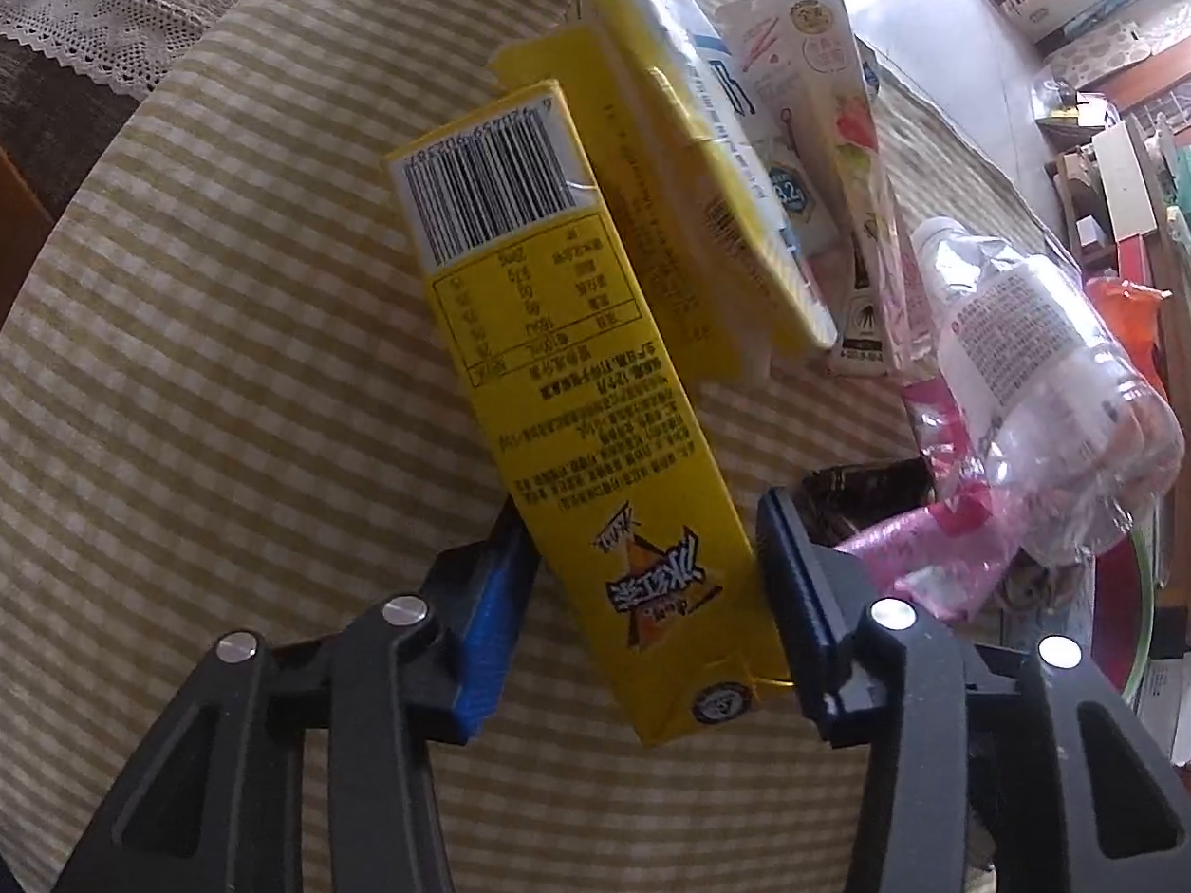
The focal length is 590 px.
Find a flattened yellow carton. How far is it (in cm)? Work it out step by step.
Pixel: (556, 327)
Edge pixels: (494, 458), (680, 381)
Span in the image = √((680 - 494)² + (458 - 381)²) = 201 px
Physical span ≈ 3.5 cm
Depth = focal length × physical span / span in the image = 590 × 3.5 / 201 = 10.3 cm
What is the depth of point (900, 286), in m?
0.180
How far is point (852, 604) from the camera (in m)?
0.082
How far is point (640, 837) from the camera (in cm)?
13.6
